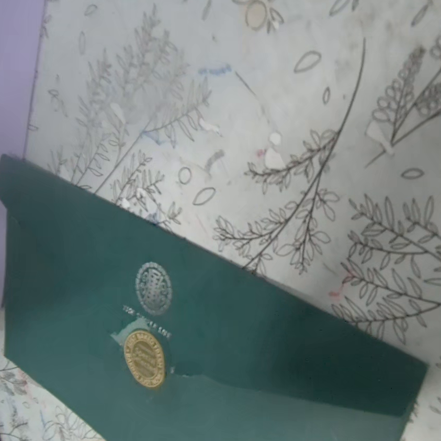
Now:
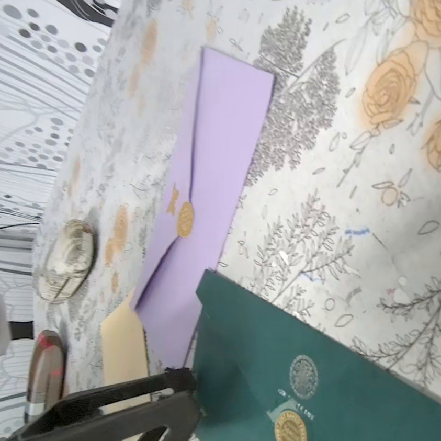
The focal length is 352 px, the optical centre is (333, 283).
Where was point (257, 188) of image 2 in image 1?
[66, 4]
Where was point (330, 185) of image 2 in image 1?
out of view
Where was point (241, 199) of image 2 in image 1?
[45, 22]
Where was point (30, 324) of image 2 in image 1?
out of view
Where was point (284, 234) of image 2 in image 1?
[115, 77]
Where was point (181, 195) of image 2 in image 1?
out of view
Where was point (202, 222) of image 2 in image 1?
out of view
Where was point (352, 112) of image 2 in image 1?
out of view
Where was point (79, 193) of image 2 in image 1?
out of view
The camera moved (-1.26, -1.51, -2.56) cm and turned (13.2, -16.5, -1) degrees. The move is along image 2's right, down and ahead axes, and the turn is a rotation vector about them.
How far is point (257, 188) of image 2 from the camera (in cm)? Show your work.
Match in image 1: (66, 4)
Lens distortion: small, but non-square pixels can throw off triangulation
Depth: about 21.3 cm
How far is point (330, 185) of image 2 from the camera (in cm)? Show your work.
Match in image 1: out of view, so can't triangulate
Depth: about 17.3 cm
